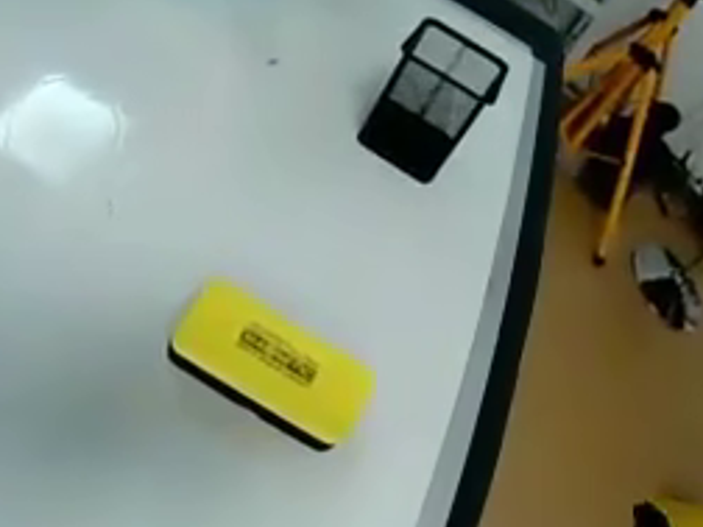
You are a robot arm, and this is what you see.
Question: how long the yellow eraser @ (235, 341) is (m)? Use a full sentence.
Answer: Physically, the yellow eraser @ (235, 341) is about 0.106 meters in length.

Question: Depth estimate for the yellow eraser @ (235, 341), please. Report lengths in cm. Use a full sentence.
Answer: The yellow eraser @ (235, 341) is at a depth of 31.2 centimeters.

